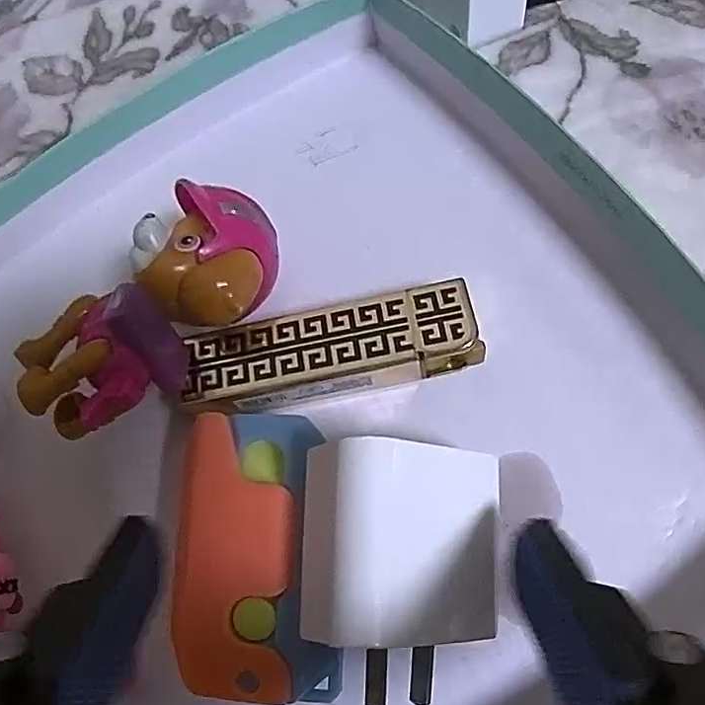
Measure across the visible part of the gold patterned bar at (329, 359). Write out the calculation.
True size ≈ 2.3 cm
Endpoints: (319, 307), (337, 394)
Size in pixels = √((337 - 319)² + (394 - 307)²) = 89 px
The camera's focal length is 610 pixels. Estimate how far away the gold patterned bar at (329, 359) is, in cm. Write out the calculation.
Depth = focal length · true size / size in pixels = 610 · 2.3 / 89 = 15.8 cm
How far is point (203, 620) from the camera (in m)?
0.127
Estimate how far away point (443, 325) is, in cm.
15.0
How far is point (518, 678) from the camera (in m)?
0.130
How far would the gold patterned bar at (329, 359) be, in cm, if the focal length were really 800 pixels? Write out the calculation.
Depth = focal length · true size / size in pixels = 800 · 2.3 / 89 = 20.7 cm
